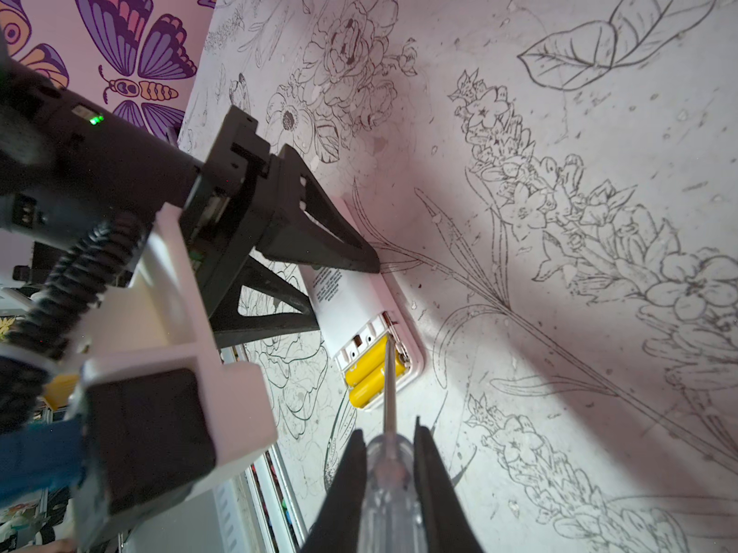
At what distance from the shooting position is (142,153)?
0.13 meters

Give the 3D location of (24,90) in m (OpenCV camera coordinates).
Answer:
(-0.116, -0.059, 0.112)

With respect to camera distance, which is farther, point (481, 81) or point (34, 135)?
point (481, 81)

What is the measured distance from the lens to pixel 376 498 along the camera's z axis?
6.8 centimetres

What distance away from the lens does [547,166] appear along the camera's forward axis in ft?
0.42

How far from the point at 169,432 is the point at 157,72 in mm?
643

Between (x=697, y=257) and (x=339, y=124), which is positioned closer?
(x=697, y=257)

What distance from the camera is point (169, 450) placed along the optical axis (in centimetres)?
8.6

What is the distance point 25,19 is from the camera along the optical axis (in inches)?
17.15

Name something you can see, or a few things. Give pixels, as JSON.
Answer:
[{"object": "clear-handled screwdriver", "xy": [389, 478]}]

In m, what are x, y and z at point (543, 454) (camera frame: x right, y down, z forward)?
(0.071, 0.068, 0.124)

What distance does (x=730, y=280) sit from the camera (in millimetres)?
89

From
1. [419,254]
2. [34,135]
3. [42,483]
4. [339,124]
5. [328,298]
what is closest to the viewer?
[42,483]

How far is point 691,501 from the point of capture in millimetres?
92

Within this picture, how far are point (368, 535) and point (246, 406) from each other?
60 mm

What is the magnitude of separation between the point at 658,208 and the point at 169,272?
0.17 metres

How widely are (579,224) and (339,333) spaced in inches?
5.30

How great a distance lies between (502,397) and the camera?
5.39 inches
